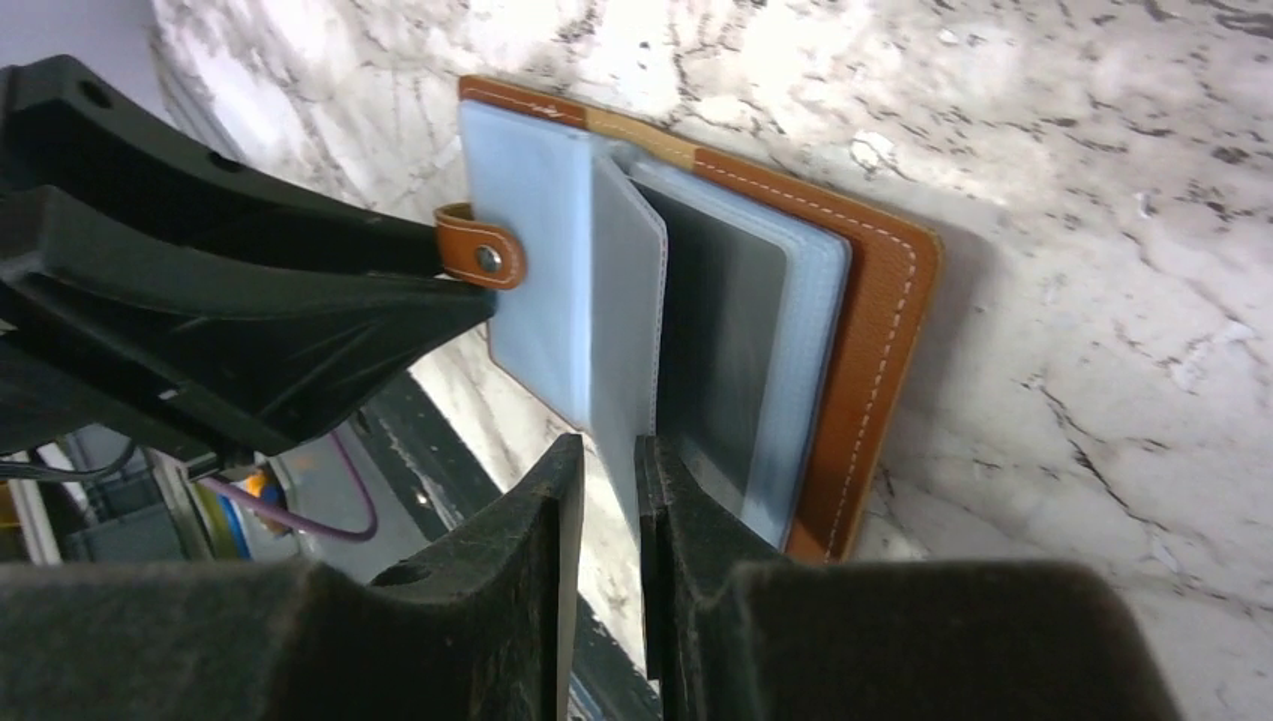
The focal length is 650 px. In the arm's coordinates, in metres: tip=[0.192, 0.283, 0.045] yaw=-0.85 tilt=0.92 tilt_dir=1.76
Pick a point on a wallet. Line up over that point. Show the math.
Wallet: pixel (713, 289)
Going straight down, the gripper lands at: (677, 413)
Offset right in the picture ≈ 0.011 m
Offset up in the picture ≈ 0.035 m
Picture right, in the arm's axes = (cos(yaw), sin(yaw)) = (cos(-0.85), sin(-0.85)) = (0.660, -0.751)
Picture up, in the arm's axes = (-sin(yaw), cos(yaw)) = (0.751, 0.660)
Move = offset right * picture right + offset up * picture up = 0.011 * (0.660, -0.751) + 0.035 * (0.751, 0.660) = (0.034, 0.015) m
Target = tip + move = (0.192, 0.283) + (0.034, 0.015) = (0.226, 0.298) m
Distance to move = sqrt(0.034^2 + 0.015^2) = 0.037 m
Lined up before moving (within 0.02 m)? 0.037 >= 0.02, so no
